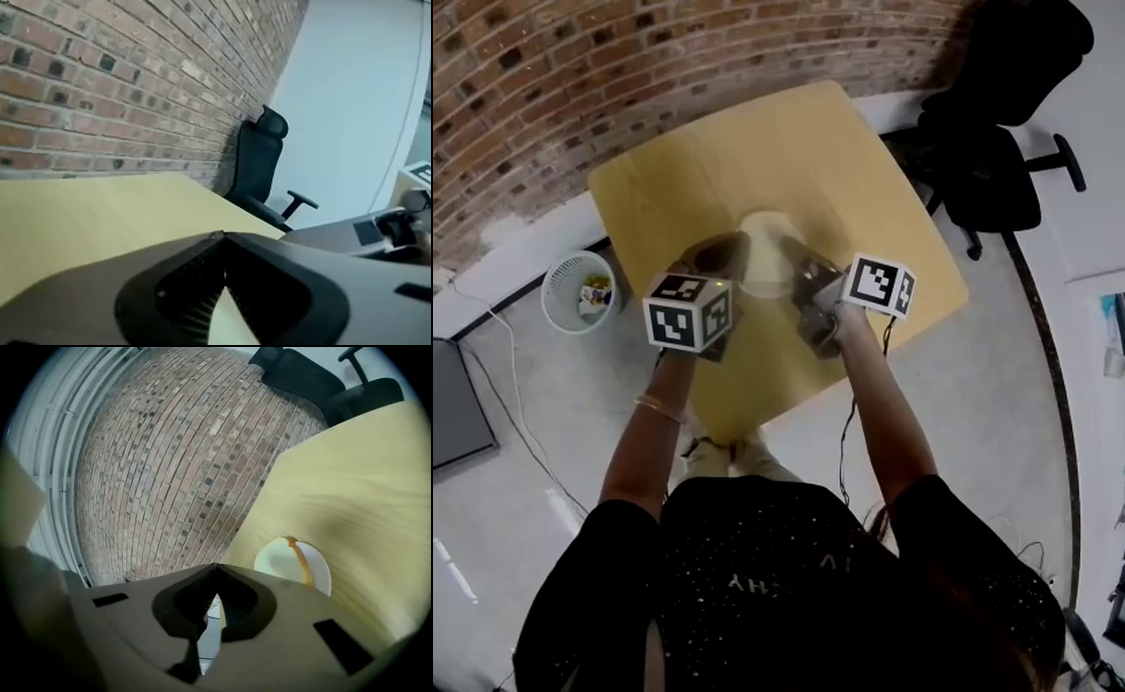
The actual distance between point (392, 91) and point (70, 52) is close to 73.5 in.
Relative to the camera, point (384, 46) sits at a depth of 39.9 in.
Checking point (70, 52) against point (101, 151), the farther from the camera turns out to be point (101, 151).
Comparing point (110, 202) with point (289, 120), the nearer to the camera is point (110, 202).
